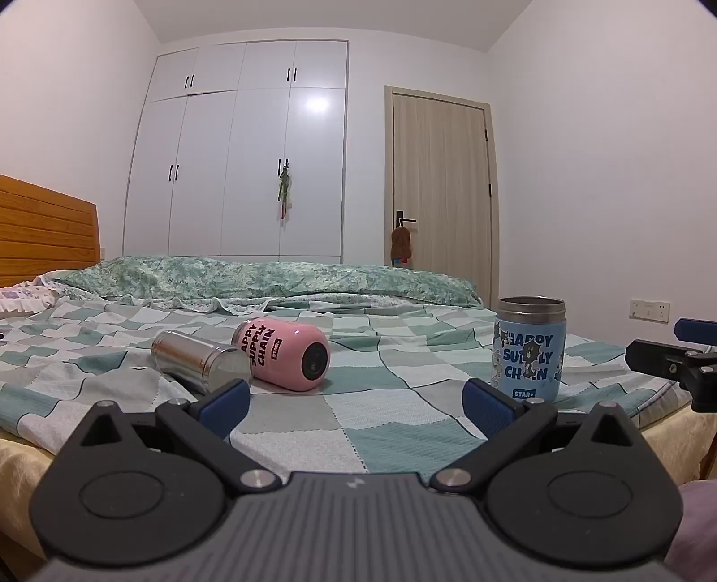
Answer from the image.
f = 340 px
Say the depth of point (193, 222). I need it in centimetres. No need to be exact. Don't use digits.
two hundred sixteen centimetres
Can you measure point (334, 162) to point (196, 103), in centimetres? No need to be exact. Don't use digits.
one hundred twenty-four centimetres
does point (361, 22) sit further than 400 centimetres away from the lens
nope
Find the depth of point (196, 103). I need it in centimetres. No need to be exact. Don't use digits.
two hundred seven centimetres
